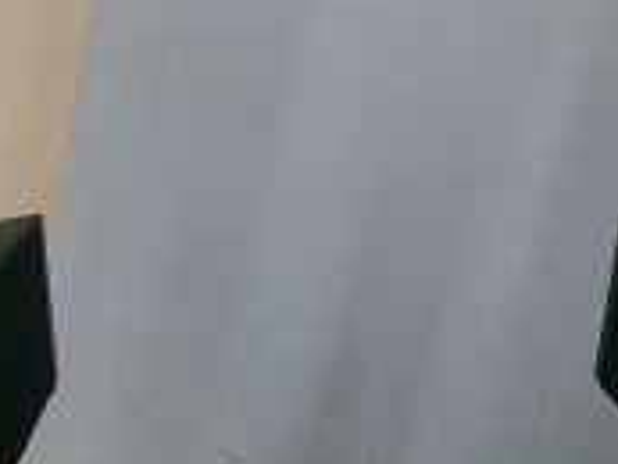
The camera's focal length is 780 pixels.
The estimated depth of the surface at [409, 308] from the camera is twenty-one centimetres.
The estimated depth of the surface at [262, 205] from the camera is twenty-two centimetres.
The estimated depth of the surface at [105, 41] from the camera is twenty-two centimetres.
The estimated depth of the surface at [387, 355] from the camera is twenty-one centimetres.
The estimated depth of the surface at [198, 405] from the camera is twenty-two centimetres.
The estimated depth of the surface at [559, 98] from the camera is twenty centimetres.
